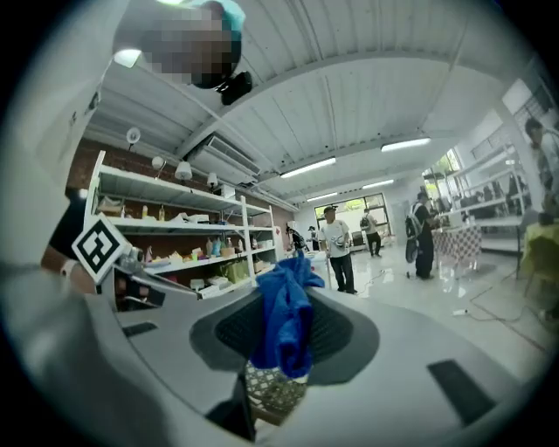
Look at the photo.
How far is pixel x=312, y=180 from me, looking through this camera (feet)? Answer in JSON.
=> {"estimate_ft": 14.5}
Next, the distance between pixel x=224, y=146 and pixel x=194, y=113. (Unit: feet) Answer in JSON.
=> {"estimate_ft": 2.2}
With pixel x=194, y=113 as zero, what's the depth of pixel x=341, y=112 (feet)? Answer in JSON.
=> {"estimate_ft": 1.3}
Please tell me the depth of pixel x=221, y=201 as seen from the camera. (Unit: feet) Answer in JSON.
=> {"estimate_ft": 6.1}
In terms of distance from the camera, does pixel x=376, y=198 exceed pixel x=224, y=146? Answer in JSON.
=> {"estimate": true}
Give the depth of pixel x=357, y=151 relative to the camera. (Unit: feet) Answer in JSON.
=> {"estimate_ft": 8.3}
Distance of pixel x=312, y=180 relative to pixel x=341, y=112 (feet)? Answer in JSON.
=> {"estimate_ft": 9.0}
